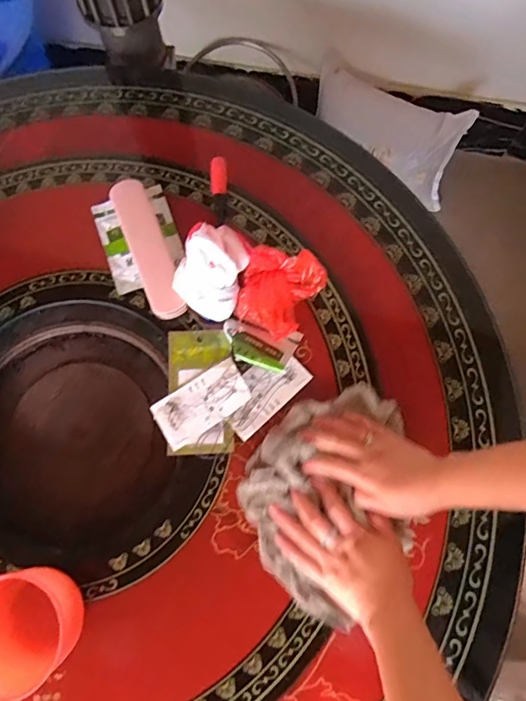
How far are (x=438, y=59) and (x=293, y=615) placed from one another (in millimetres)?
1347

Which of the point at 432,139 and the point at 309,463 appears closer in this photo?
the point at 309,463

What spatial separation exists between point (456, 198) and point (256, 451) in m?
1.35

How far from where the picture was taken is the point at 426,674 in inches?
15.66

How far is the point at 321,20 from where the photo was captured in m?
1.16

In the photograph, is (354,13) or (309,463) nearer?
(309,463)

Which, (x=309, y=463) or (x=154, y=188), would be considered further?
(x=154, y=188)

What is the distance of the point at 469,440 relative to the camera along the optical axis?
0.60 metres

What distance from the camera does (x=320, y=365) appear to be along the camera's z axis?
58.6cm

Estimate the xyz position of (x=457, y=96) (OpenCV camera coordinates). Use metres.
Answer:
(0.540, -0.703, 1.288)

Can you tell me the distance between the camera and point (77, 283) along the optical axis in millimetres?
619

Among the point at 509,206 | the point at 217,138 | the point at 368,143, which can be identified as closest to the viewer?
the point at 217,138

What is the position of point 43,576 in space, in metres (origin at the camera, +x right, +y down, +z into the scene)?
(-0.222, 0.228, 0.470)

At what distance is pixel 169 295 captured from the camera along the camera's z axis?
0.58 meters

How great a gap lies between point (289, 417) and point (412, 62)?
115.0cm

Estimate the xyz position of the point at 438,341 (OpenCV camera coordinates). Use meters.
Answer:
(0.236, -0.013, 0.626)

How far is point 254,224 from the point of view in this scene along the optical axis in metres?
0.64

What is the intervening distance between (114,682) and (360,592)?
283mm

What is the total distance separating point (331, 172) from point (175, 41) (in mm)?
840

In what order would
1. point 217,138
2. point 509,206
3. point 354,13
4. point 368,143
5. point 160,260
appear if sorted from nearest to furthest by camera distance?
point 160,260, point 217,138, point 354,13, point 368,143, point 509,206

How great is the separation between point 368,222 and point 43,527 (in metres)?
0.60

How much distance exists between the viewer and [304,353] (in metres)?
0.59

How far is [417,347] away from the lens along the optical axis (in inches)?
28.83
